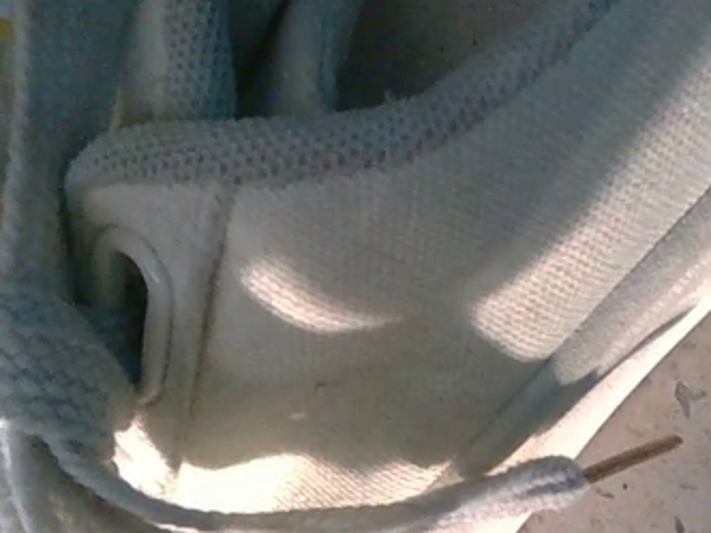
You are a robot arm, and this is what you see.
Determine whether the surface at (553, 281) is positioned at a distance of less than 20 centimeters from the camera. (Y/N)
Y
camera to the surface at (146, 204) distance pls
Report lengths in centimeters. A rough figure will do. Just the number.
8
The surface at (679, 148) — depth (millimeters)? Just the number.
84
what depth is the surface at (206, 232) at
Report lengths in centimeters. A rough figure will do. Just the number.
8
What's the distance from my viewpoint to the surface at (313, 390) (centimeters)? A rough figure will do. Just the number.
9
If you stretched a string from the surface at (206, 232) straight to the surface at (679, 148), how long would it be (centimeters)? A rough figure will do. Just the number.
5
